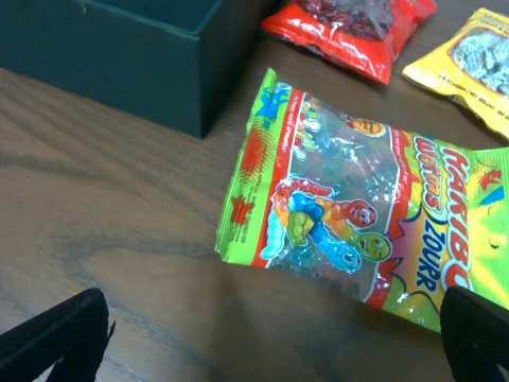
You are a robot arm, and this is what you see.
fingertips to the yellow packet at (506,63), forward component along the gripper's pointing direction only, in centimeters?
Still 22.7 centimeters.
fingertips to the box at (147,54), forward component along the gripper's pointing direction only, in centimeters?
Still 12.1 centimeters.
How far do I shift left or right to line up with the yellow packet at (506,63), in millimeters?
Just about 194 millimeters right.
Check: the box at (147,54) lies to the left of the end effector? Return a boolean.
true
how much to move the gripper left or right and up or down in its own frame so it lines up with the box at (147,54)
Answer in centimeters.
Go 6.4 centimeters left and 6.1 centimeters up.
